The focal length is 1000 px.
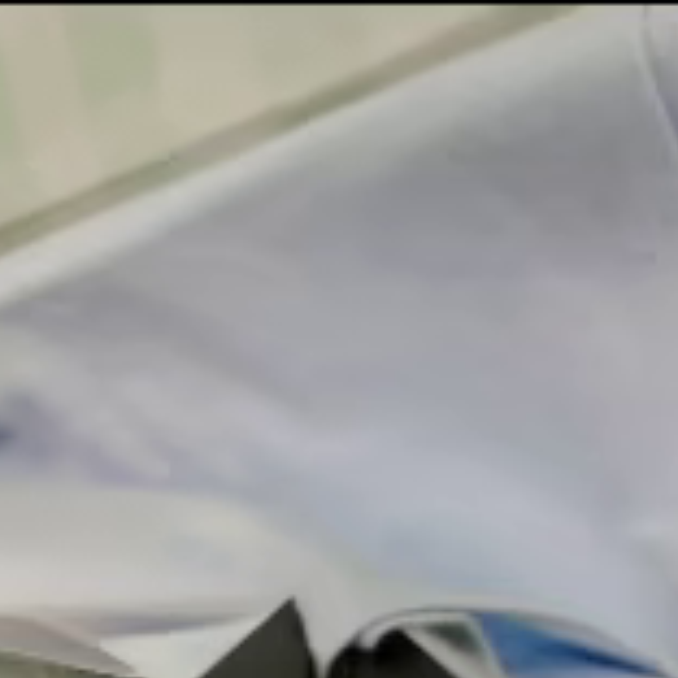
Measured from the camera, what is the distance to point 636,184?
228 mm

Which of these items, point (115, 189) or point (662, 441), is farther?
point (115, 189)

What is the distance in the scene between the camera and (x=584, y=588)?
0.248 metres

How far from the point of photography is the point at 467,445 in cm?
26.3

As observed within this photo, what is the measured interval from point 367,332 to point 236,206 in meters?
0.055

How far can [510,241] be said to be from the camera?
248mm

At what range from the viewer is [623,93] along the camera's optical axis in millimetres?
224

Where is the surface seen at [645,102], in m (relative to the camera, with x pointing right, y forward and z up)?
(0.066, 0.222, 0.051)

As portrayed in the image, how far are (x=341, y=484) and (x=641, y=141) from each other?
0.123 metres

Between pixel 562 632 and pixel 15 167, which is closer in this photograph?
pixel 562 632

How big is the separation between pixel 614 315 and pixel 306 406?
95 mm

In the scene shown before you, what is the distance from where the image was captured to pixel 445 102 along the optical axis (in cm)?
24.9

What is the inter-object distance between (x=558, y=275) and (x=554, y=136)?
0.106ft

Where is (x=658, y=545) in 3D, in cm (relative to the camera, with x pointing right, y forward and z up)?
(7.6, 23.6, -4.9)

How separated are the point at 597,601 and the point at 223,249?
14.5cm

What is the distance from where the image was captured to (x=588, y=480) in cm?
24.6

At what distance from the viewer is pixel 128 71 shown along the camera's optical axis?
12.60 inches

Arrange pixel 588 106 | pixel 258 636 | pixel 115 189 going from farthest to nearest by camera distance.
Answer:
pixel 115 189 → pixel 588 106 → pixel 258 636

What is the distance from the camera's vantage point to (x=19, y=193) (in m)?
0.369

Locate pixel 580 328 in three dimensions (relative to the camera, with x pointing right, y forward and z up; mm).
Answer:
(58, 241, 2)

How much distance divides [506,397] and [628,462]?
0.034 metres

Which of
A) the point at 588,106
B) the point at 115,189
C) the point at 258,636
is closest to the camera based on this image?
the point at 258,636
